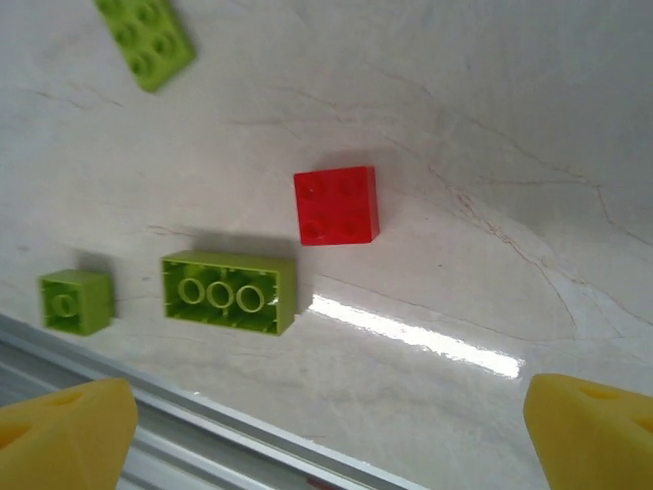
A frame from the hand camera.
Using top-left origin pixel coordinates, which of the long lime brick at column 230, row 293 or the single red brick at column 337, row 204 has the maximum vertical coordinate?
A) the single red brick
B) the long lime brick
-> B) the long lime brick
Working right-to-left across the frame, which of the single red brick at column 337, row 204 and the small lime brick at column 77, row 301 gets handled last, the single red brick at column 337, row 204 or the small lime brick at column 77, row 301?
A) the small lime brick
B) the single red brick
-> A) the small lime brick
If the aim is to nudge the long lime brick at column 230, row 293 so it ends up nearer the small lime brick at column 77, row 301, should the gripper contact the long lime brick at column 230, row 293 on its right or left side from the camera's perspective?
A) right
B) left
-> A) right
To shift a zoomed-in viewing window from the single red brick at column 337, row 204 over to the long lime brick at column 230, row 293, would the window move left or right?
A) left
B) right
-> A) left
